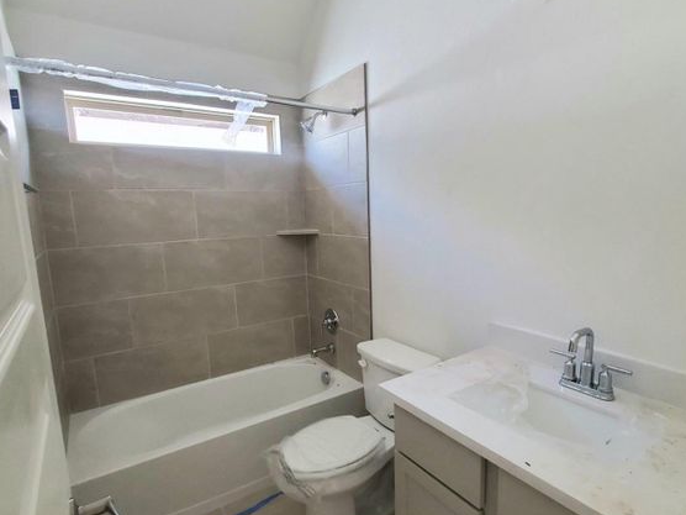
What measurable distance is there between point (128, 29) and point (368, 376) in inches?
85.7

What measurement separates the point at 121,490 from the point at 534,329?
1.82 m

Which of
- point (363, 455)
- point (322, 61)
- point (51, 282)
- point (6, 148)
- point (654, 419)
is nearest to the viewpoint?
point (6, 148)

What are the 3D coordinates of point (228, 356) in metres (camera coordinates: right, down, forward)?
(-0.72, 0.64, 2.46)

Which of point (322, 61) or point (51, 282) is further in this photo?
point (322, 61)

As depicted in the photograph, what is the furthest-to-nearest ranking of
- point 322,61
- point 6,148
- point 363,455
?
point 322,61 → point 363,455 → point 6,148

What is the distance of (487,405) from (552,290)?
446 millimetres

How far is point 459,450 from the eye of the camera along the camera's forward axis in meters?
0.94

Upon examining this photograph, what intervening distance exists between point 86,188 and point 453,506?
219 cm

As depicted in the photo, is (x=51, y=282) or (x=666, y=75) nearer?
(x=666, y=75)

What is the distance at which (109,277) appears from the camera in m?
2.11

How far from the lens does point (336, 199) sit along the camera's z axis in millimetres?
2263

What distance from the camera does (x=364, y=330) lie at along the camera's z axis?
213 centimetres

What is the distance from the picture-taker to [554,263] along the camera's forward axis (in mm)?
1205

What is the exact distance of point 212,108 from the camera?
7.59 feet

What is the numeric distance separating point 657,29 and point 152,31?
2.24 m

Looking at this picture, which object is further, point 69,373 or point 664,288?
point 69,373

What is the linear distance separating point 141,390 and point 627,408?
234 cm

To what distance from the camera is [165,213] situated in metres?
2.22

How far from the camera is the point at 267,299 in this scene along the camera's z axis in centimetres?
256

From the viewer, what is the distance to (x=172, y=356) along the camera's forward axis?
2288 millimetres

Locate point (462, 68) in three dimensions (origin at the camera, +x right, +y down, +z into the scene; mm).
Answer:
(472, -734, 1442)

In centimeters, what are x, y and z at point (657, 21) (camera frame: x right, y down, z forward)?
(82, -61, 93)
